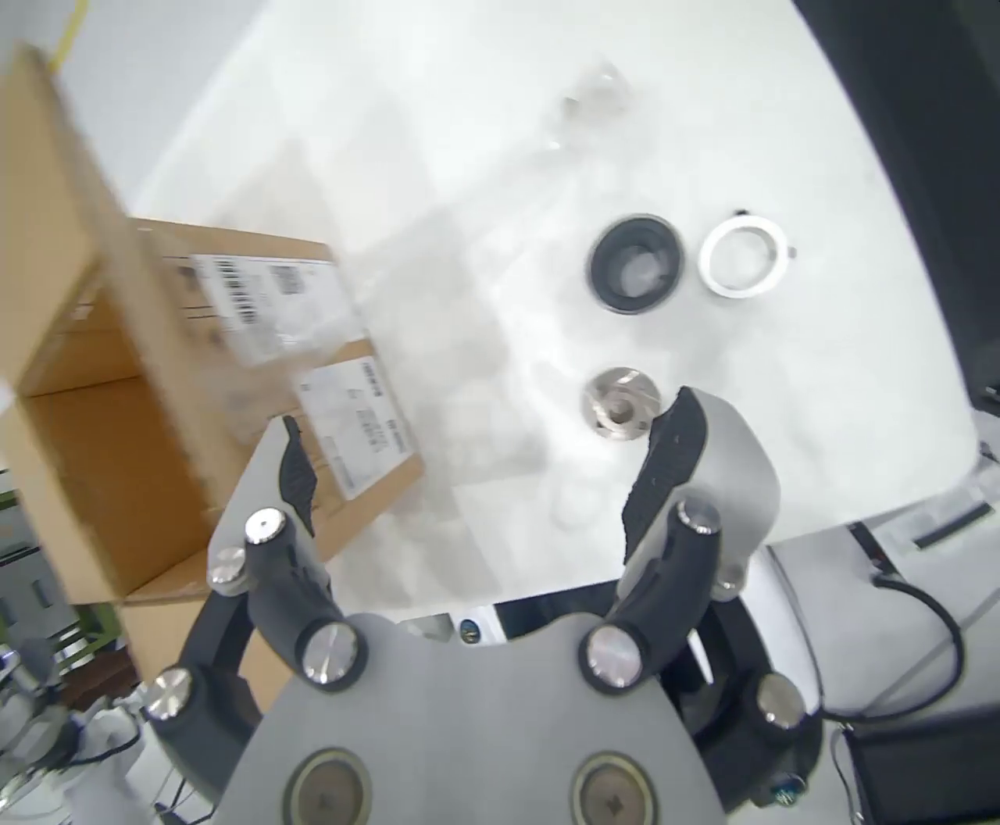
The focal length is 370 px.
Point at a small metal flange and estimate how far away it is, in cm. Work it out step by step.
Pixel: (620, 404)
Endpoints: (583, 403), (661, 403)
Apparent size = 661 - 583 = 78 px
True size ≈ 5.8 cm
Distance from the camera = focal length * true size / apparent size = 370 * 5.8 / 78 = 27.5 cm
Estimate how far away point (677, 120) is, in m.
0.225
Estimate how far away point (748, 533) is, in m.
0.075
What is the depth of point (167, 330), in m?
0.195
